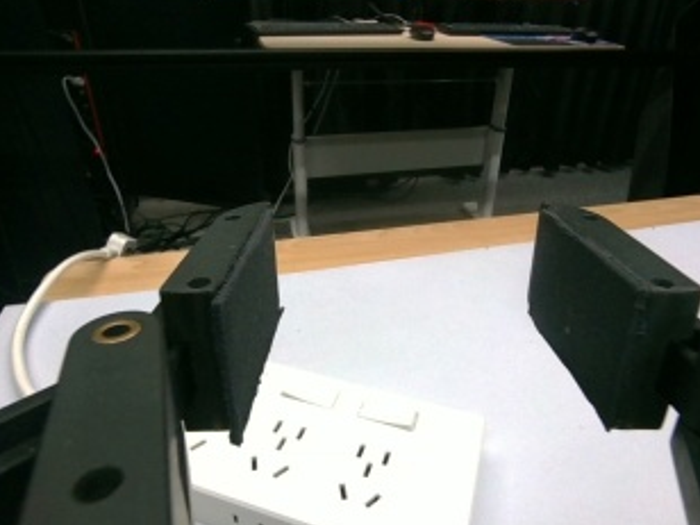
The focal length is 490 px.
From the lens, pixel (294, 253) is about 48 cm away.
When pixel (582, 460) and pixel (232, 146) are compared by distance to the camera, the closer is pixel (582, 460).
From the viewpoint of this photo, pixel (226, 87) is 173 cm away.
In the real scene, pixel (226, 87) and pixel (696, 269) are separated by 162 cm, point to point.
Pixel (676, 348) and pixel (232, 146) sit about 187 cm from each other.
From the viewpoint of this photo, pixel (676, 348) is 7 cm away.
